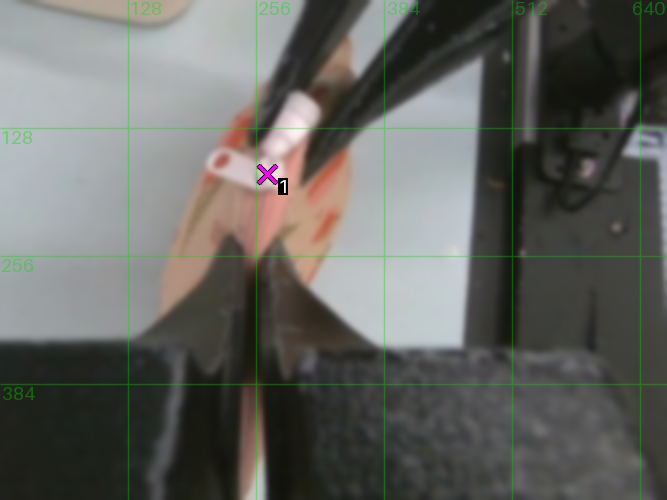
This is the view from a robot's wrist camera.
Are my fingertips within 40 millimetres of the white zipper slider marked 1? Yes
